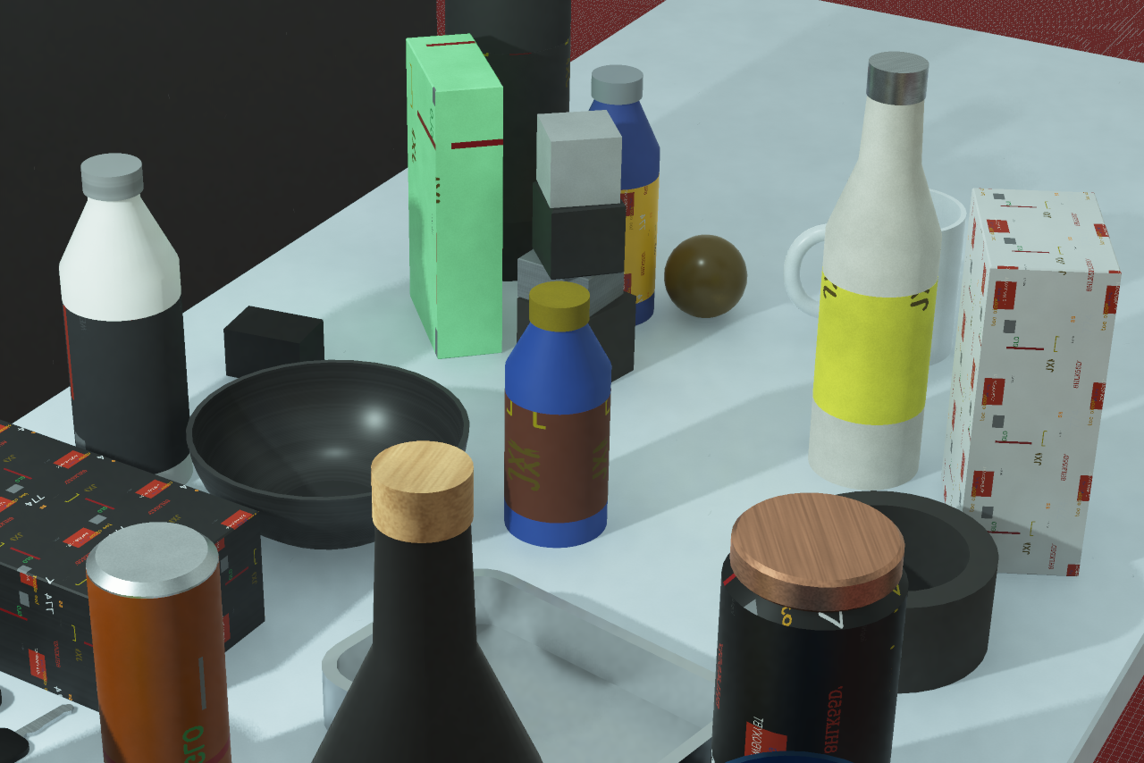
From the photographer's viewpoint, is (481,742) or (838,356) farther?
(838,356)

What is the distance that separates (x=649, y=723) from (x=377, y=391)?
281 millimetres

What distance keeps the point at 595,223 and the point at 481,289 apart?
99 mm

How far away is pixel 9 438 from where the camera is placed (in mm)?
1180

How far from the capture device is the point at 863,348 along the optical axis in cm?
123.5

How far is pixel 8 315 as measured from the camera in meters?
1.720

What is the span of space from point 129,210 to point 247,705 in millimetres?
262

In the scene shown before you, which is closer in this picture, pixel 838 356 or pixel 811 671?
pixel 811 671

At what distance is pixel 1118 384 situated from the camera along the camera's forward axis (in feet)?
4.539

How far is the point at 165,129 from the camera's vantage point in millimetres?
1834

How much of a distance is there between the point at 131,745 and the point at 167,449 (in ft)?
0.954

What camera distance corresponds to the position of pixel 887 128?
119.2cm

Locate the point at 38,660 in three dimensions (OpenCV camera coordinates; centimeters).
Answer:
(-24.5, 12.8, 109.7)

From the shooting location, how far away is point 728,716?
3.193ft

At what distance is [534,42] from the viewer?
1.416 m

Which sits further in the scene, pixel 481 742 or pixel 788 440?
pixel 788 440

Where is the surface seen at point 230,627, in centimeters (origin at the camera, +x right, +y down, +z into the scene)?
(-16.2, 11.6, 113.0)
